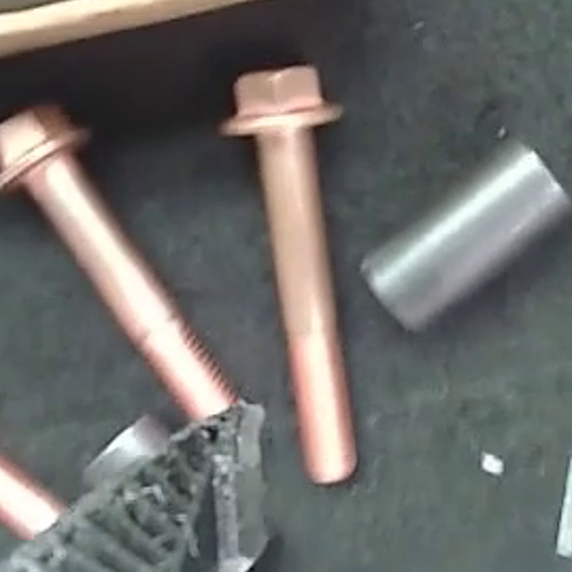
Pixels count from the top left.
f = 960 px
The width of the loose sleeve is 0.6 inches.
The estimated distance from the bolts at column 105, row 249 to the loose sleeve at column 466, row 237 is 2.5 inches.
The actual length of the loose sleeve is close to 1.4 inches.
The distance between the lens and the bolts is 6.8 inches.
